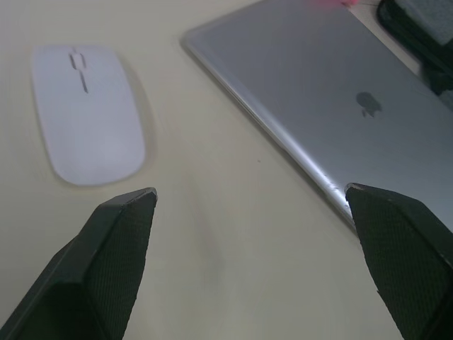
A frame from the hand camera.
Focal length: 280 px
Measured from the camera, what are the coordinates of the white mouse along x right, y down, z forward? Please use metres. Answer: (-0.101, -0.047, 0.197)
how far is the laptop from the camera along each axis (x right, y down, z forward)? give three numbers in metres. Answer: (0.123, -0.050, 0.266)
